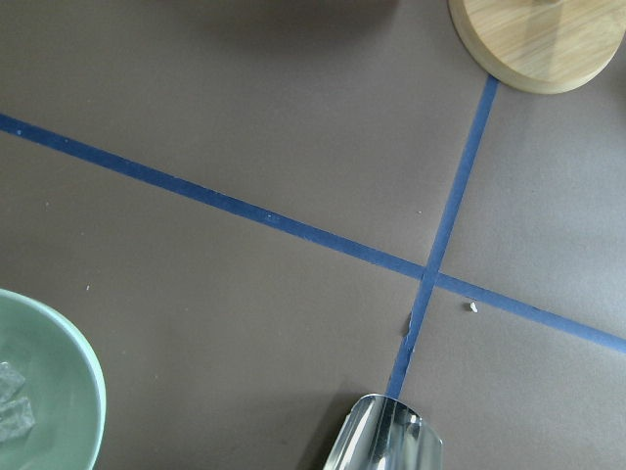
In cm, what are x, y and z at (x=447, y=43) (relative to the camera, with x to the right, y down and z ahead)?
(10.0, -14.2, 33.9)

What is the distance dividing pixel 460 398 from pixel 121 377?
0.234 m

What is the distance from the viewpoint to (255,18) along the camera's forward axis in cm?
31.4

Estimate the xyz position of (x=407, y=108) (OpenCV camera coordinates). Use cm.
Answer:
(6.8, -9.2, 33.1)

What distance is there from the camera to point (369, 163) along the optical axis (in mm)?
324

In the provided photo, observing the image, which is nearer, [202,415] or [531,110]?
[202,415]

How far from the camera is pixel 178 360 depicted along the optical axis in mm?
295

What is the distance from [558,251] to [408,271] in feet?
0.404

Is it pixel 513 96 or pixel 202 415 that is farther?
pixel 513 96

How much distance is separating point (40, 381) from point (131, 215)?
4.49 inches

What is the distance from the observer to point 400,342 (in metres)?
0.322

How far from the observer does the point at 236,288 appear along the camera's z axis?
0.304 meters

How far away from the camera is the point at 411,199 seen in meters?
0.328

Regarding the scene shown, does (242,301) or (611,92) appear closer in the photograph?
(242,301)

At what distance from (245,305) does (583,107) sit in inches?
11.94

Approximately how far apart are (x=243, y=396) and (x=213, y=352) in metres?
0.035

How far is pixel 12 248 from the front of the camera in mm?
281

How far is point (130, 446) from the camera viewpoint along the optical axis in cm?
28.8

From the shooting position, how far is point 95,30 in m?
0.295

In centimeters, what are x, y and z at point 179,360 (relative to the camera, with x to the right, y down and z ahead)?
(-8.8, 8.3, 29.6)

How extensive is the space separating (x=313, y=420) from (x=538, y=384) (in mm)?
172
